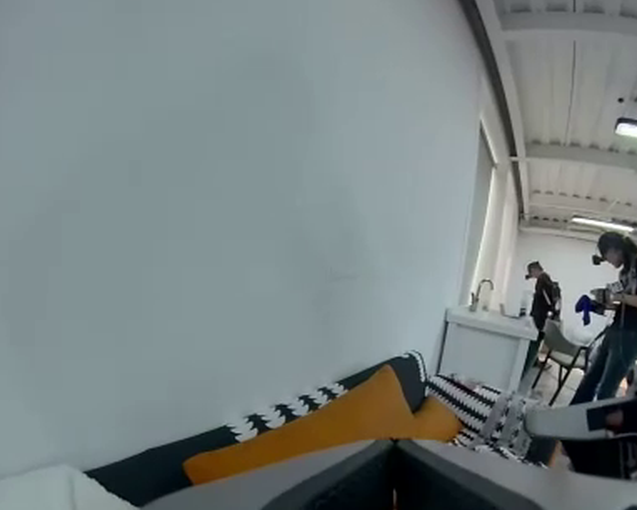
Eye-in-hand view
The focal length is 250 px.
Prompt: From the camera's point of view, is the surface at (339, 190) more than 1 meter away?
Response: No

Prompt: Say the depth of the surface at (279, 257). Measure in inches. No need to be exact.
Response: 20 inches

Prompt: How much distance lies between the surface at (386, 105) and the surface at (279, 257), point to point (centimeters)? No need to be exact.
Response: 58 centimeters

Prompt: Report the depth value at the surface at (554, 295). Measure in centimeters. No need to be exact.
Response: 234 centimeters

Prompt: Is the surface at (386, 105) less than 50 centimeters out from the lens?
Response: No

